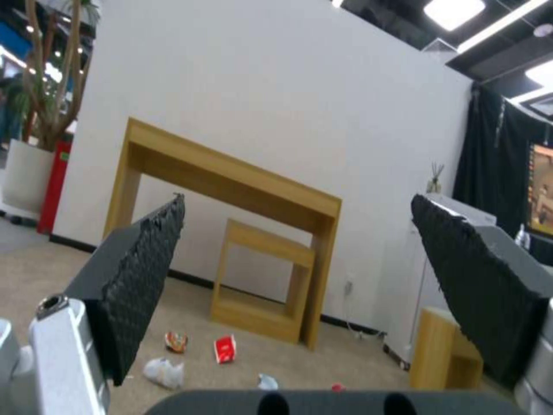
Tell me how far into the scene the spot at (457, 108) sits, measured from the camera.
~251.7 cm

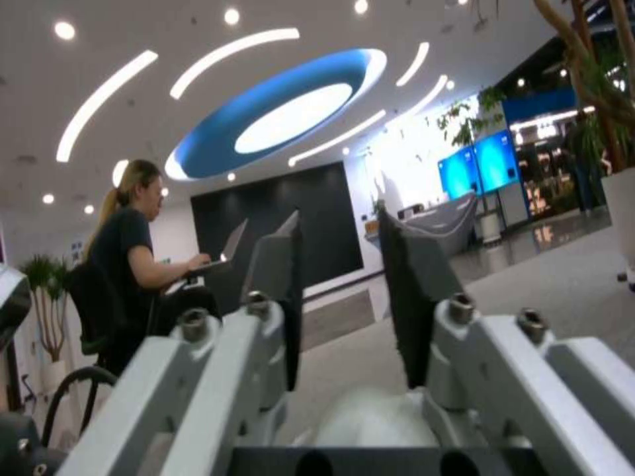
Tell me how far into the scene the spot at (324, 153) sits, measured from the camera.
~619.3 cm

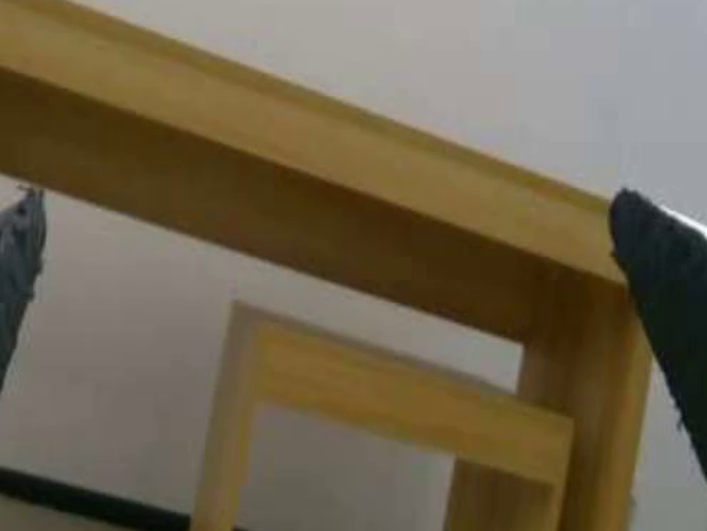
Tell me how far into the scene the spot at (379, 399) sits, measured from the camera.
~111.9 cm

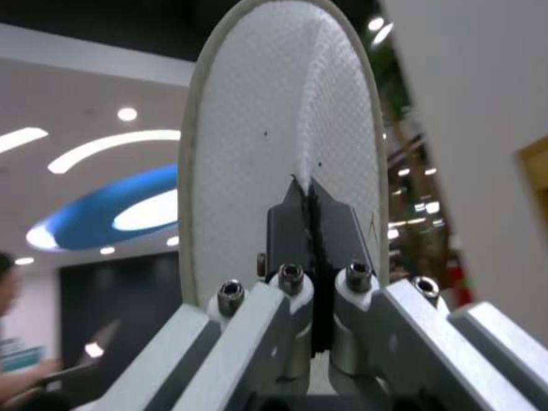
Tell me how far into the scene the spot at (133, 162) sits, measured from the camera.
~428.8 cm

